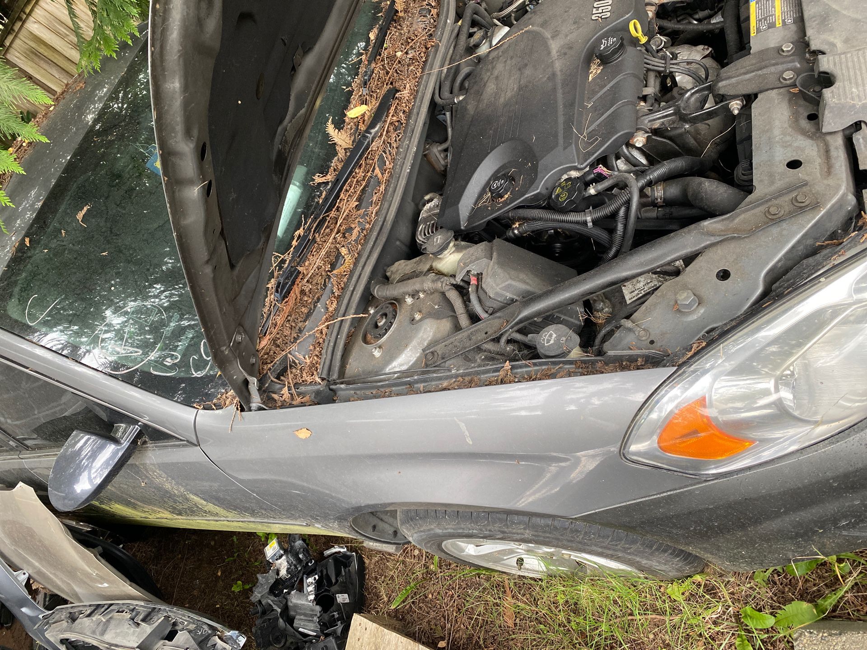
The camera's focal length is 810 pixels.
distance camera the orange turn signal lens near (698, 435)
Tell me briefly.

The depth is 109 cm.

